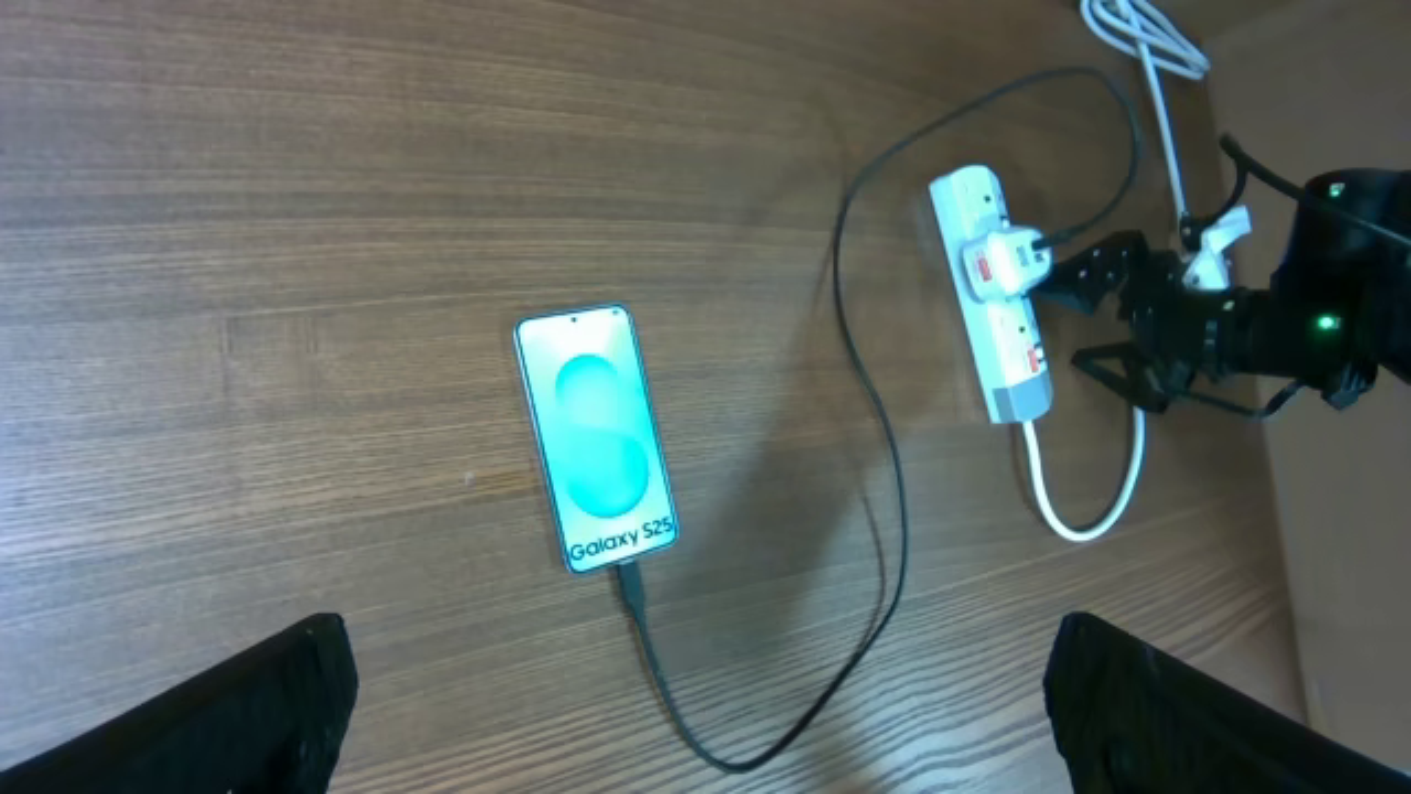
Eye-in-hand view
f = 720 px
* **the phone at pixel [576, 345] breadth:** 6.9cm.
